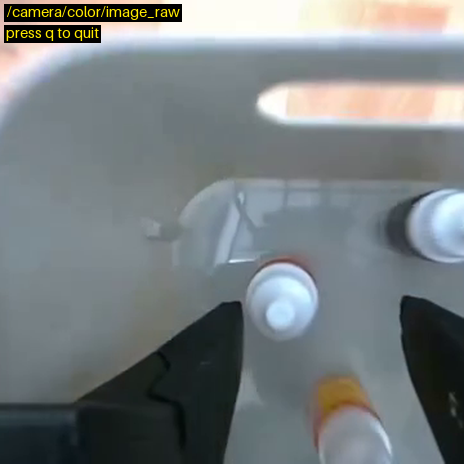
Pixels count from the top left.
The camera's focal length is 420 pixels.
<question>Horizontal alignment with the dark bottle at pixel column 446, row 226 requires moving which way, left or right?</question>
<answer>For the dark bottle at pixel column 446, row 226, it's right.</answer>
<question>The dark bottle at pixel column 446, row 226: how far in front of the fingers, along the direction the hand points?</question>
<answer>Around 0.5 in forward.</answer>
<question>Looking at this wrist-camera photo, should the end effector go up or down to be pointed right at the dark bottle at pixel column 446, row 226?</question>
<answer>In the picture, up.</answer>
